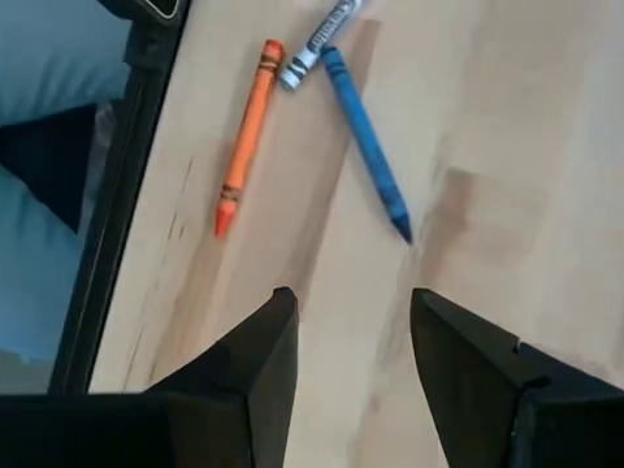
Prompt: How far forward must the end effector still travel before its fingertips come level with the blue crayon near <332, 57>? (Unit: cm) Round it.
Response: 10

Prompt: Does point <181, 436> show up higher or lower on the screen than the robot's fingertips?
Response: lower

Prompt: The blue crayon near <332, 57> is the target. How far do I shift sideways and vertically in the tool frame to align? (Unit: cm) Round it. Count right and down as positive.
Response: -1, -6

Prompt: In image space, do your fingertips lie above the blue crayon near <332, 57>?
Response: no

